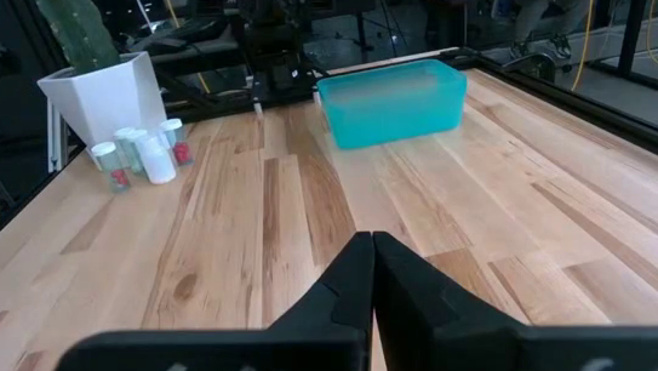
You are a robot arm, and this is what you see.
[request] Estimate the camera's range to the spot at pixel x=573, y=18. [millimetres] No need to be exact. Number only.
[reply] 2691
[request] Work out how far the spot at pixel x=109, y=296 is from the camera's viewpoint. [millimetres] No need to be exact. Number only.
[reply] 328
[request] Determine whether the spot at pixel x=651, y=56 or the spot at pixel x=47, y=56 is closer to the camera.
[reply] spot at pixel x=47, y=56
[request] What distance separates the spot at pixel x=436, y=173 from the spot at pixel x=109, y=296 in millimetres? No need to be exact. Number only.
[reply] 328
